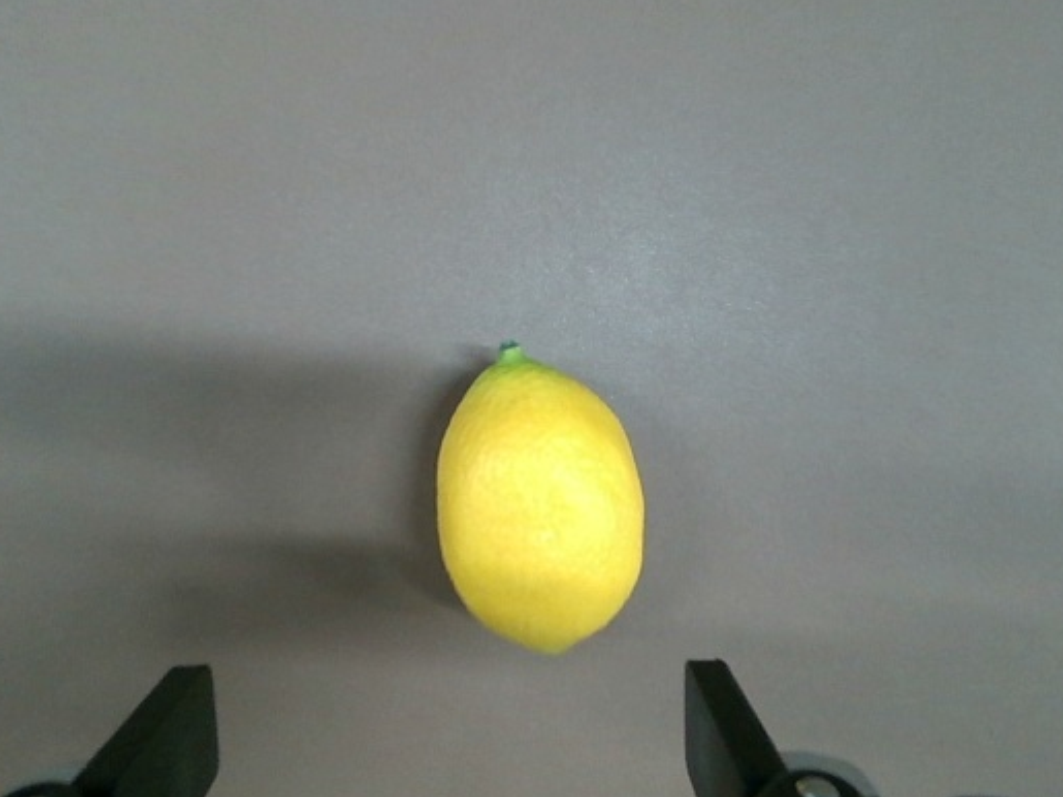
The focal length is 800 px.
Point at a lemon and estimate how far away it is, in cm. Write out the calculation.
Location: (537, 484)
Opposite edges: (475, 615), (603, 400)
Span in the image = √((603 − 475)² + (615 − 400)²) = 250 px
Physical span ≈ 7.0 cm
Distance = focal length × physical span / span in the image = 800 × 7.0 / 250 = 22.4 cm
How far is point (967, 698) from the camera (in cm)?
28.4
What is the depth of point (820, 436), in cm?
27.4
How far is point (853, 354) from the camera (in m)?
0.273
